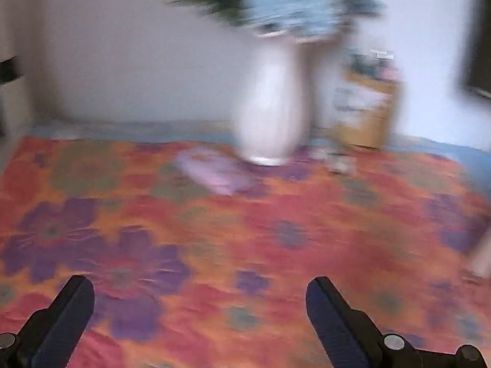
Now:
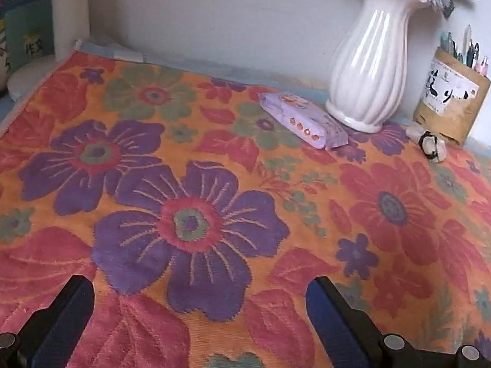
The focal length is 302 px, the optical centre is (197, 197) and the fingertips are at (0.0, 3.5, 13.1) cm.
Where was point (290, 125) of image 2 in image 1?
[198, 179]
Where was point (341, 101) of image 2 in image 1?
[247, 145]
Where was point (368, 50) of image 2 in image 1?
[263, 96]
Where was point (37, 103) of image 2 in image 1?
[2, 192]
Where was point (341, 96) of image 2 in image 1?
[246, 140]
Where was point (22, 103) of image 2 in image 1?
out of view
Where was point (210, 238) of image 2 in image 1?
[137, 287]
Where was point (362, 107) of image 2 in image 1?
[267, 146]
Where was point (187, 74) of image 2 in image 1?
[115, 144]
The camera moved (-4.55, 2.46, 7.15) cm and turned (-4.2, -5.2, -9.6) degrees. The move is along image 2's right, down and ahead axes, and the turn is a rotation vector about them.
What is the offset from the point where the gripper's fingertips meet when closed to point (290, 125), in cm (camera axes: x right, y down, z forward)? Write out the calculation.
Same point in image 1: (198, 179)
Lens distortion: too large to triangulate
Estimated depth ≈ 26.6 cm
Right of the camera ≈ 8.7 cm
Down from the camera ≈ -6.7 cm
Offset = (right, down, depth) - fingertips = (8.7, -6.7, 26.6) - (0.0, 3.5, 13.1) = (8.7, -10.2, 13.5) cm
If I closed now, would that point be between the fingertips? no
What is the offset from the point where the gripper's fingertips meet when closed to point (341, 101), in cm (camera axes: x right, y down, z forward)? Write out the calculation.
Same point in image 1: (247, 145)
Lens distortion: too large to triangulate
Estimated depth ≈ 28.2 cm
Right of the camera ≈ 15.3 cm
Down from the camera ≈ -10.1 cm
Offset = (right, down, depth) - fingertips = (15.3, -10.1, 28.2) - (0.0, 3.5, 13.1) = (15.3, -13.6, 15.1) cm
If I closed now, would that point be between the fingertips? no
